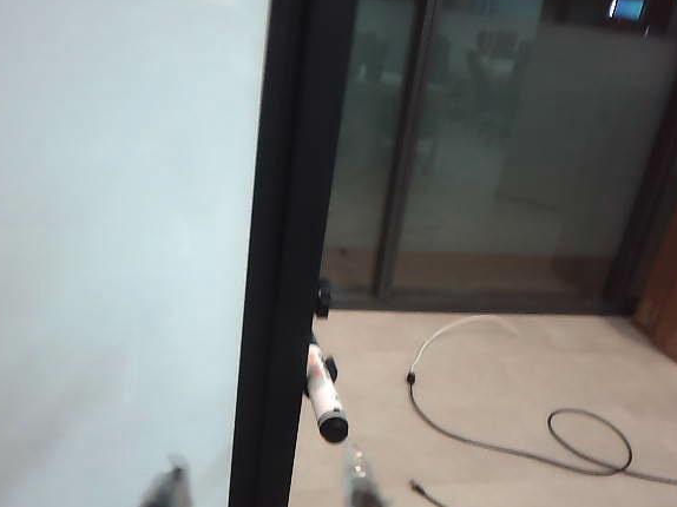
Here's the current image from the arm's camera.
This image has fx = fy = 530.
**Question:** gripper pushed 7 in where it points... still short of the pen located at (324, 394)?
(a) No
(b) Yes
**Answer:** (a)

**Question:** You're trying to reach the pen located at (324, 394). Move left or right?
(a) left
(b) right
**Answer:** (b)

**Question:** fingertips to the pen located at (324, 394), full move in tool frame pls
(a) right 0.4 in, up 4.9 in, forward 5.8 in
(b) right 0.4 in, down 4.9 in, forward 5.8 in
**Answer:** (b)

